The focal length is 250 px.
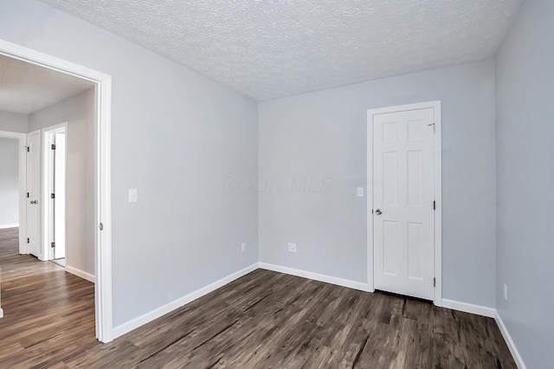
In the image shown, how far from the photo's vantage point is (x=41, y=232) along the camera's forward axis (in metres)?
4.34

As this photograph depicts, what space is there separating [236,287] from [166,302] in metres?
0.90

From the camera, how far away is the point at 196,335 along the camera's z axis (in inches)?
87.7

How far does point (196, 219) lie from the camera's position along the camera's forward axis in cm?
299

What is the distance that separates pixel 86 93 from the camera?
3.45 meters

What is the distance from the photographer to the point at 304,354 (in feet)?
6.56

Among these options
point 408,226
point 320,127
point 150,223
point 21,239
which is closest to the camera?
point 150,223

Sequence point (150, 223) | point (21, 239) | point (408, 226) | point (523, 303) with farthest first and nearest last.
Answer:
point (21, 239)
point (408, 226)
point (150, 223)
point (523, 303)

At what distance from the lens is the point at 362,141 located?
319 centimetres

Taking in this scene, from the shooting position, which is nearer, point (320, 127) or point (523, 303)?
point (523, 303)

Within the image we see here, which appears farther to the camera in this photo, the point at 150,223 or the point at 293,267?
the point at 293,267

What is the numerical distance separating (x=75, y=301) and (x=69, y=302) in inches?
2.2

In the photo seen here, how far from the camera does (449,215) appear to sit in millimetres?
2719

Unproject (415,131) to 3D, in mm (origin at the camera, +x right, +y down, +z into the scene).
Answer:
(1575, -598, 2873)

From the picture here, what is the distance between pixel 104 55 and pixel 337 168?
2.71 meters

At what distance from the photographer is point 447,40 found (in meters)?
2.21

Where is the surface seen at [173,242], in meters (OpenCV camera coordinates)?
(-1.10, 0.62, 2.71)

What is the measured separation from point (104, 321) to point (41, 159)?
371 cm

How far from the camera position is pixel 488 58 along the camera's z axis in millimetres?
2529

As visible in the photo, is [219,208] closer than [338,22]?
No

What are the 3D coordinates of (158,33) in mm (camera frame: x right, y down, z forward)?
(-997, -1278, 2139)

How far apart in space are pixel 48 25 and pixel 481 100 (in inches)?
149

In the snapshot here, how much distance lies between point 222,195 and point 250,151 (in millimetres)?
881
